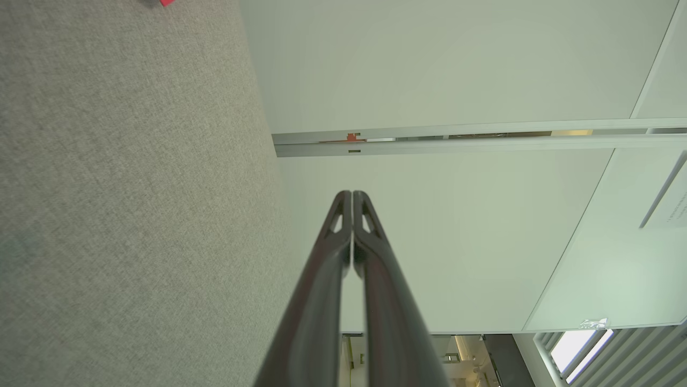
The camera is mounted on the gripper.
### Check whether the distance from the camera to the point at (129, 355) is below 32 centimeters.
Yes

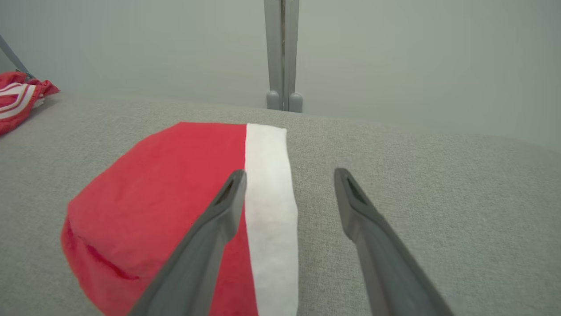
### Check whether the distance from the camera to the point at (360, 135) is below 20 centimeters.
No

